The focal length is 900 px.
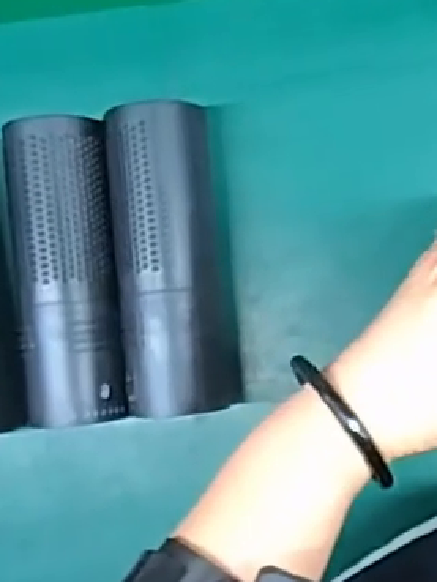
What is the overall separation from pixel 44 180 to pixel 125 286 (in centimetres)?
7.0

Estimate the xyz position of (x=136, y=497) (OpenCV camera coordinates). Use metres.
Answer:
(-0.047, 0.120, 0.524)

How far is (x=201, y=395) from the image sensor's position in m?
0.481

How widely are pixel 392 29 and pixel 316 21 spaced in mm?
45

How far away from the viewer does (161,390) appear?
0.476 meters

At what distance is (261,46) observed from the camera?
21.57 inches

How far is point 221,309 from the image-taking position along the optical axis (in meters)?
0.507

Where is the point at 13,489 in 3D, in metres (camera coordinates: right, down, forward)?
(-0.122, 0.119, 0.547)

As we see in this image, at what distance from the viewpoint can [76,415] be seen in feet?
1.595

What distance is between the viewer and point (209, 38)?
0.546 metres

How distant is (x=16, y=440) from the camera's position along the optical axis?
1.740 feet

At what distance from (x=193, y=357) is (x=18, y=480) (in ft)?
0.476

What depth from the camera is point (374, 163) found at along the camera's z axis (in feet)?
1.793

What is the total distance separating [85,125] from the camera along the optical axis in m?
0.496

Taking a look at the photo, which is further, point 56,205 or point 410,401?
point 56,205

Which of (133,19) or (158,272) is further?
(133,19)

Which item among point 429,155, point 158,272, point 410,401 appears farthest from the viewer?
point 429,155

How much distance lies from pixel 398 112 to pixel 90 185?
0.189 metres

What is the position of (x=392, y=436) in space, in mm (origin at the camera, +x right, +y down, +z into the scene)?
(65, 54, 331)

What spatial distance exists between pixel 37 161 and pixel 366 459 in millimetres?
255

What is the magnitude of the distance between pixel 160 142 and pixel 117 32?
0.100 meters

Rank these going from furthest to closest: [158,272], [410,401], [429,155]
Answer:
1. [429,155]
2. [158,272]
3. [410,401]
